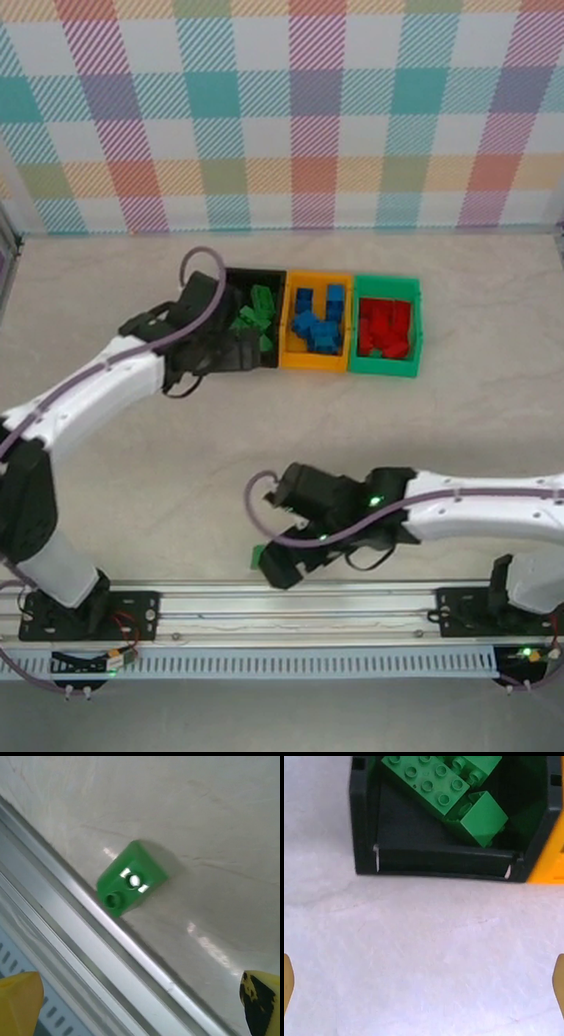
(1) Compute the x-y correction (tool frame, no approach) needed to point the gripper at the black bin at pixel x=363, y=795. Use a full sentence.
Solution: The sideways and vertical offset from the gripper's axis to the black bin at pixel x=363, y=795 is 1.2 in to the left and 1.5 in up.
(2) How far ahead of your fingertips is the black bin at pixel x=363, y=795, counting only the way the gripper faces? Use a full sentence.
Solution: The gripper's remaining advance to be level with the black bin at pixel x=363, y=795 is 3.4 in.
